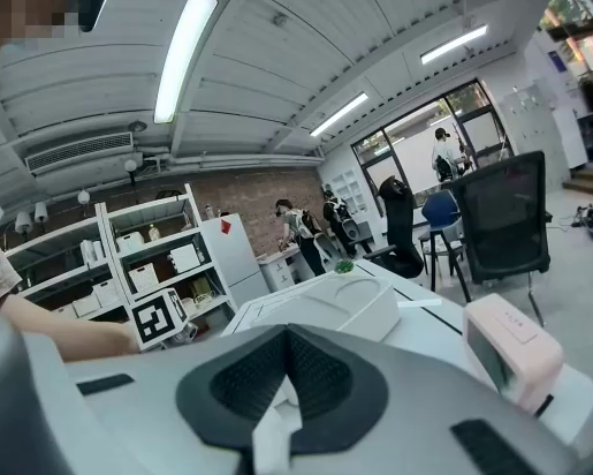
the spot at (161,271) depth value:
1.85 m.
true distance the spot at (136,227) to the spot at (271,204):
2.35 m.
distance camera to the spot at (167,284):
1.45 m.
